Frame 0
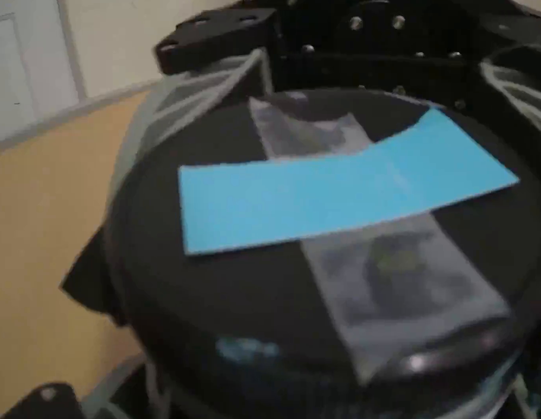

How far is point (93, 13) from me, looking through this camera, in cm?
93.5 centimeters.
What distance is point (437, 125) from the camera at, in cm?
7.7 centimeters.
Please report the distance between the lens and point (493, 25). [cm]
10.0 centimeters.
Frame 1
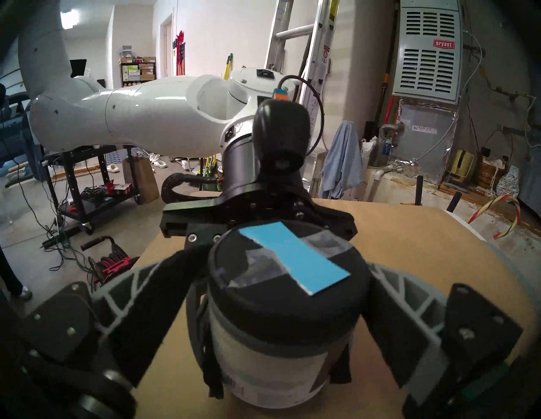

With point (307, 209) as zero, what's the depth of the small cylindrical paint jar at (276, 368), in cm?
-7.3 centimeters.
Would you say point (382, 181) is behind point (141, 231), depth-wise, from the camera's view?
No.
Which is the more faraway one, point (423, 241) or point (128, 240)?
Point (128, 240).
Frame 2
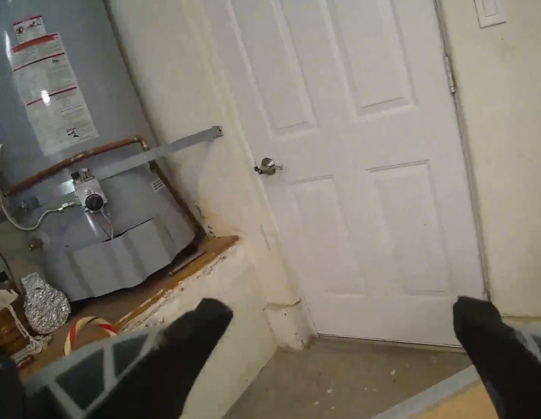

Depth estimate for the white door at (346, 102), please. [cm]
117.2 centimeters.
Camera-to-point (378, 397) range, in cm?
128.1 centimeters.
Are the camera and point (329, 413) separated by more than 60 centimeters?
Yes.
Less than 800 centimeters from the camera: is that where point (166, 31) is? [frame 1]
Yes.
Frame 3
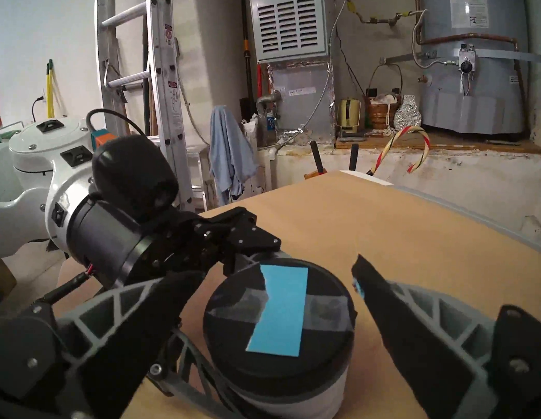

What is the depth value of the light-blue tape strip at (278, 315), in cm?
10.7 centimeters.
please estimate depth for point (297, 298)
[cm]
11.4 centimeters.
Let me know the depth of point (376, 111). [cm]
142.9 centimeters.
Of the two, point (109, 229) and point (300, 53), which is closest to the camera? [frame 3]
Point (109, 229).
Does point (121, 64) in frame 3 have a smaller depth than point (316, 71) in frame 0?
No.
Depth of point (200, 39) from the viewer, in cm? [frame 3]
122.4 centimeters.
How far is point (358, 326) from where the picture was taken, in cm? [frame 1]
15.3 centimeters.
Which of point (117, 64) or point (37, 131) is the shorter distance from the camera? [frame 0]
Point (37, 131).
